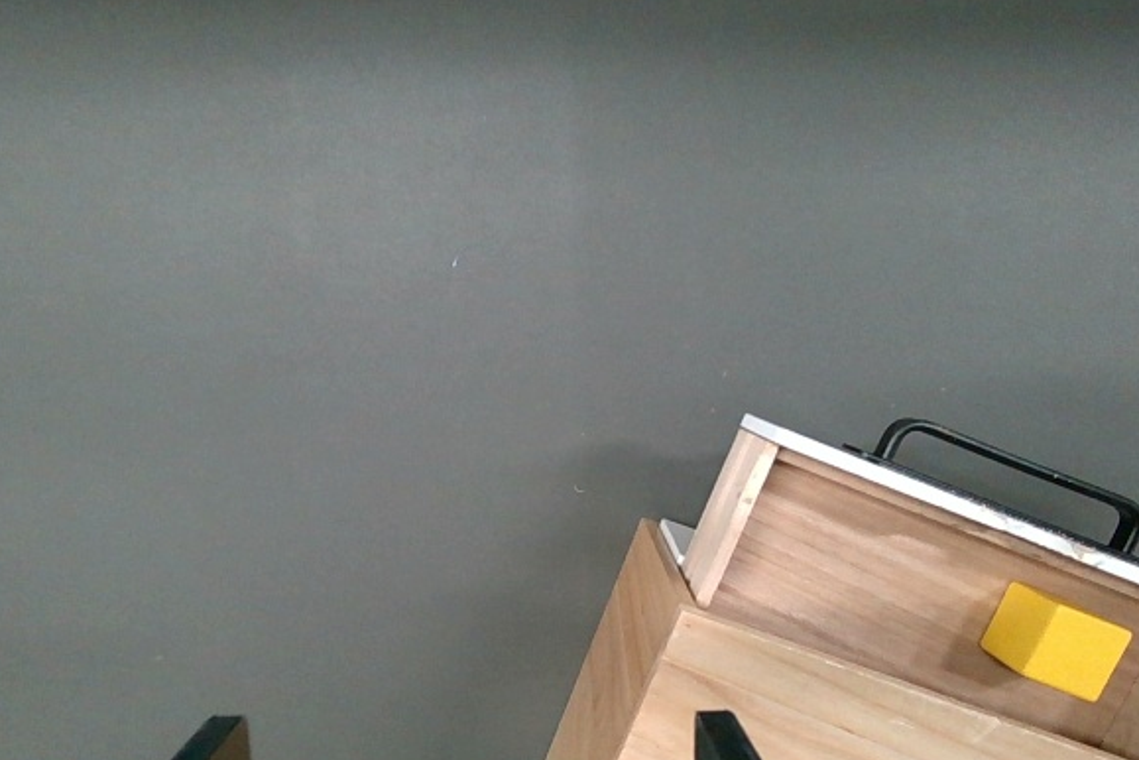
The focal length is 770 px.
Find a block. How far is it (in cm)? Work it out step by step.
Pixel: (1057, 640)
Endpoints: (1037, 681), (1071, 606)
Size in the image = sqrt((1071 - 1037)^2 + (681 - 606)^2) = 82 px
Actual size: about 5.0 cm
Depth = focal length * actual size / size in the image = 770 * 5.0 / 82 = 47.0 cm
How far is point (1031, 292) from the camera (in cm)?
57.7
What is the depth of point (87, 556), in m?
0.655
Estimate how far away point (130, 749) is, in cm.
69.2
